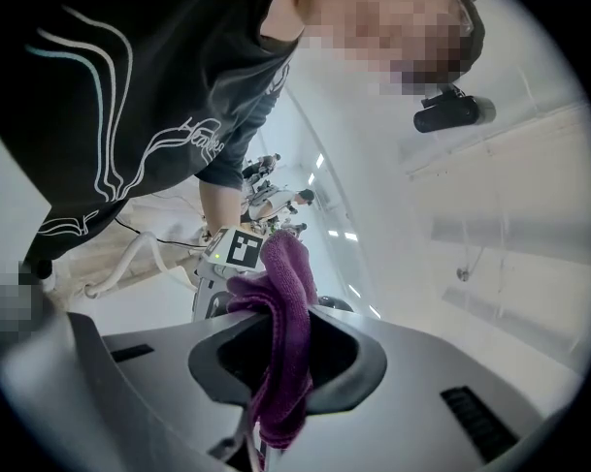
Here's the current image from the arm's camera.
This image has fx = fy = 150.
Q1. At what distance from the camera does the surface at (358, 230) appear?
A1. about 2569 millimetres

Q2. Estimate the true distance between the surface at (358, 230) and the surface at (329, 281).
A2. about 5756 millimetres

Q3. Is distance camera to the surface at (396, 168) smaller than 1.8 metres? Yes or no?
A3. no

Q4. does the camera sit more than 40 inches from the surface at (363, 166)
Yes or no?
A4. yes

